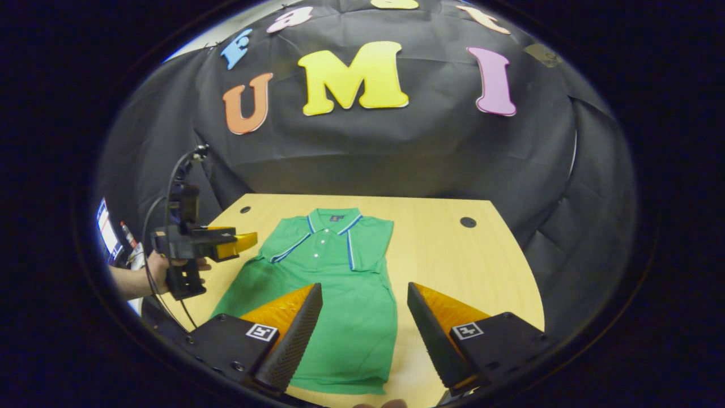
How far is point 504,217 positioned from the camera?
1.997ft

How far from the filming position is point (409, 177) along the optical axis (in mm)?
603

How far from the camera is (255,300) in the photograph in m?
0.304

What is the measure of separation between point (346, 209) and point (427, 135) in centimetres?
37.8

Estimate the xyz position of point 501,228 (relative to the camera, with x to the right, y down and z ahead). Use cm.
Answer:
(44.1, 7.1, 45.2)

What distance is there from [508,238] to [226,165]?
1.220 metres

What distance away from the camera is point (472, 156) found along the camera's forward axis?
501 millimetres

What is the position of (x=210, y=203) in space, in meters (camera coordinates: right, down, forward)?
(-0.869, -0.031, 0.755)

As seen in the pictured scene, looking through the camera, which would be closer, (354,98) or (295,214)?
(354,98)

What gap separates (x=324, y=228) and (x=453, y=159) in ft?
1.586

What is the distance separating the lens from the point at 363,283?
0.360 m

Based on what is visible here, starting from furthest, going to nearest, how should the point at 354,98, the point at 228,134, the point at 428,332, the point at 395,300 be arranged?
the point at 228,134, the point at 354,98, the point at 395,300, the point at 428,332

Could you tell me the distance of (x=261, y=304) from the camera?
0.296m

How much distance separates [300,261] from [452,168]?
56.5 centimetres

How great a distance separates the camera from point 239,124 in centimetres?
57.1

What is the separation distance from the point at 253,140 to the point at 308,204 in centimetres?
39.9

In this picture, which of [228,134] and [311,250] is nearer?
[311,250]

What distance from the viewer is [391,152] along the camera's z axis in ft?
1.821

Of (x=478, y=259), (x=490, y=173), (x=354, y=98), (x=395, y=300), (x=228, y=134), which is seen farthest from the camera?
(x=228, y=134)

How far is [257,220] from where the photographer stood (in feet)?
1.947

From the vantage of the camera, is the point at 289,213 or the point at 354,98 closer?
the point at 354,98

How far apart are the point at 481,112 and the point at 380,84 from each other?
0.328 m

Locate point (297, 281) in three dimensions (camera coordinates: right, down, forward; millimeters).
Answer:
(-151, 189, 365)
